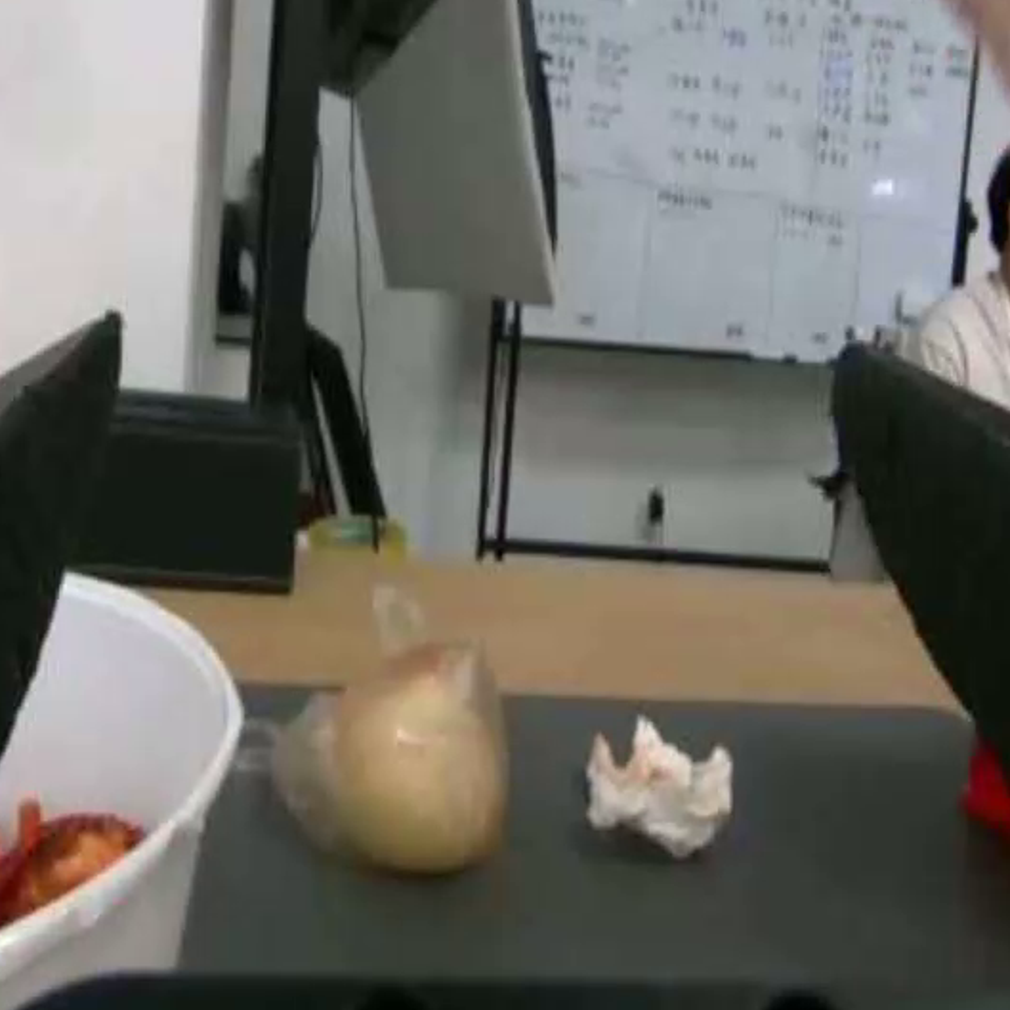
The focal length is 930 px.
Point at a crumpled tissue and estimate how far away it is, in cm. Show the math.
Position in the image: (661, 785)
Endpoints: (587, 761), (729, 812)
Apparent size = sqrt((729 - 587)^2 + (812 - 761)^2) = 151 px
Real size: about 7.1 cm
Distance from the camera = focal length * real size / apparent size = 930 * 7.1 / 151 = 43.7 cm
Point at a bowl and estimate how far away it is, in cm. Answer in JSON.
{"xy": [119, 715], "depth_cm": 34.3}
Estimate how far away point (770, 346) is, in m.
3.167
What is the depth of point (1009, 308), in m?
2.170
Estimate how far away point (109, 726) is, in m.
0.343
